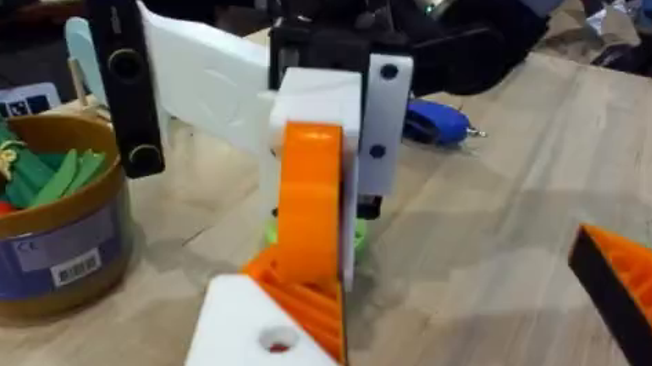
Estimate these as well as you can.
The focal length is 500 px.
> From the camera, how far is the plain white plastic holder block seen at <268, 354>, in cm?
14.7 cm.
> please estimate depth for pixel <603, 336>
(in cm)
About 36.1 cm.
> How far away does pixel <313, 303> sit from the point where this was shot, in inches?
Somewhere near 6.4 in.
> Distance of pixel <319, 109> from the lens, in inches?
Depth: 7.2 in.
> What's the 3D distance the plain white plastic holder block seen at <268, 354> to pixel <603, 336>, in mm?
Close to 316 mm.
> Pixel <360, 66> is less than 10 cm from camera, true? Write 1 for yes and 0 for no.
0
